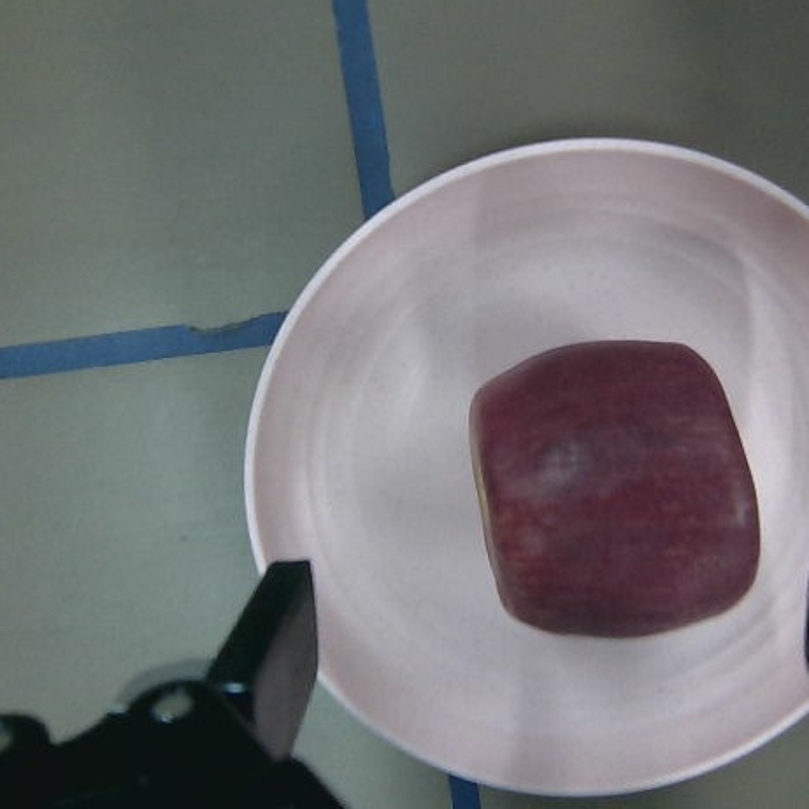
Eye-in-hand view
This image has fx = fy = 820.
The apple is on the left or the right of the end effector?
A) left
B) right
B
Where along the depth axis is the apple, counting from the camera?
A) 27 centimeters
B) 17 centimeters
B
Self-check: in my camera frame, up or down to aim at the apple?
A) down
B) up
B
